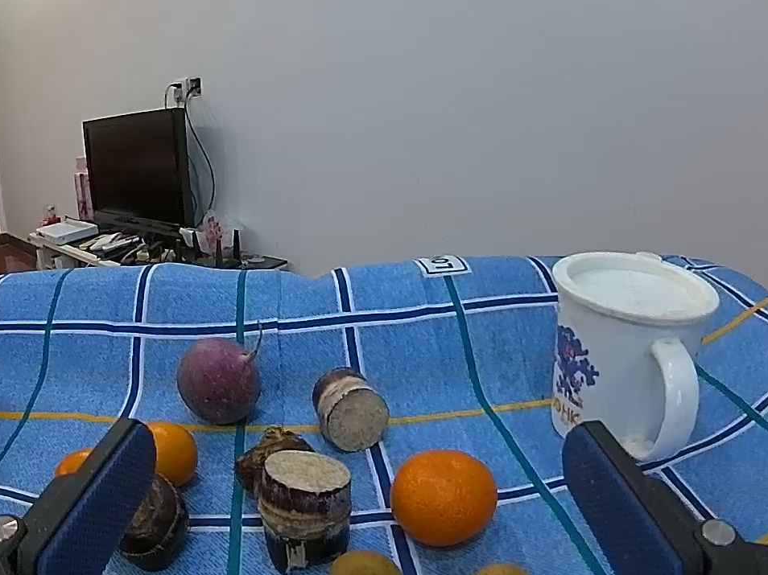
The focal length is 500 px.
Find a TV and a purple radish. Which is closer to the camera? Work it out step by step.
TV: at (139, 165), depth ≈ 181.1 cm
Purple radish: at (217, 392), depth ≈ 26.9 cm
Depths: 26.9 < 181.1
Answer: purple radish
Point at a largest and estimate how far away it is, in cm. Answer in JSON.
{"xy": [443, 496], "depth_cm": 19.2}
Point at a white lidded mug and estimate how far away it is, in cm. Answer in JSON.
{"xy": [630, 351], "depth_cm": 21.5}
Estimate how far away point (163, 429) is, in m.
0.23
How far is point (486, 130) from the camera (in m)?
1.16
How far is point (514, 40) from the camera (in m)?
1.05
